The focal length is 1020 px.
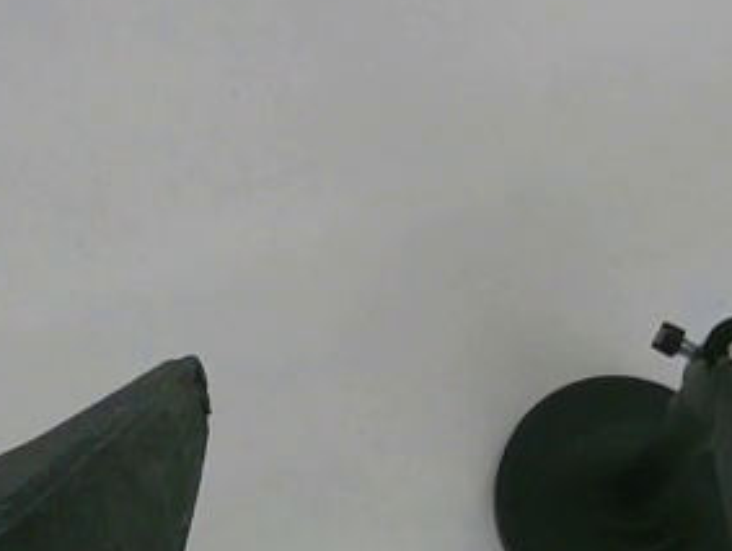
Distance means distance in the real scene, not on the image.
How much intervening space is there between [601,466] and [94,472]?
1.160ft

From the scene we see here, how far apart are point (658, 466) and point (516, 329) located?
3.66 inches

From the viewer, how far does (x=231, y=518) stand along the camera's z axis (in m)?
0.43

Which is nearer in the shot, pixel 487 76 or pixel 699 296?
pixel 699 296

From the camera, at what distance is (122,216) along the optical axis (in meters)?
0.50

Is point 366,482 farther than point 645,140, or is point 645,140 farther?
point 645,140

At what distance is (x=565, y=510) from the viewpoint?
424mm

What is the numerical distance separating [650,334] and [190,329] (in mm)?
215

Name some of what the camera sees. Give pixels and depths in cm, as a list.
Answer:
- stand [616,508]: 42.4 cm

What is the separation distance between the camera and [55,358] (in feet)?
1.54

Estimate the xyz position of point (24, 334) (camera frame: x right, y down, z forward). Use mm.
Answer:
(-153, 27, 475)

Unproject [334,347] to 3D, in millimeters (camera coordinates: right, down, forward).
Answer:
(-13, 33, 471)

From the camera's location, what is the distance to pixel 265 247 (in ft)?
1.63

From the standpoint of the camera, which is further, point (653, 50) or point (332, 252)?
point (653, 50)

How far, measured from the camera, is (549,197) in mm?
509

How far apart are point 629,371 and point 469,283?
8.6 cm

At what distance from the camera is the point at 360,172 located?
516 millimetres

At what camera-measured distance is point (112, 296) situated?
0.48m
